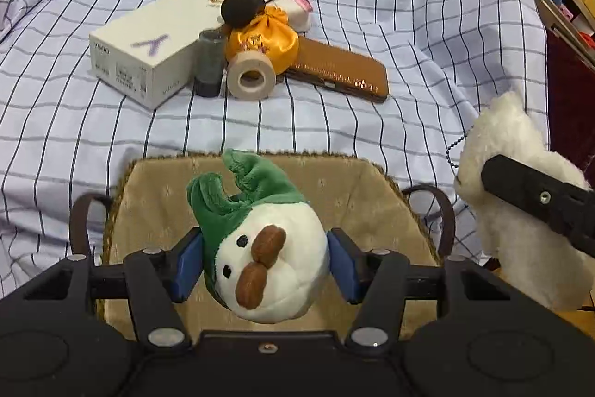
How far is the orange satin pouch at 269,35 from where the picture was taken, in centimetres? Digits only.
36.2
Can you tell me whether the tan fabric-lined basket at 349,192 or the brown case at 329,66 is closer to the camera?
tan fabric-lined basket
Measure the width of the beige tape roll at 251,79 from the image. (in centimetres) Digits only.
4.9
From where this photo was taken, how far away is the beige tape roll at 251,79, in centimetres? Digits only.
35.9
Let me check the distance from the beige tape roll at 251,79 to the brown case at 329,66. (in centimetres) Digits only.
11.2
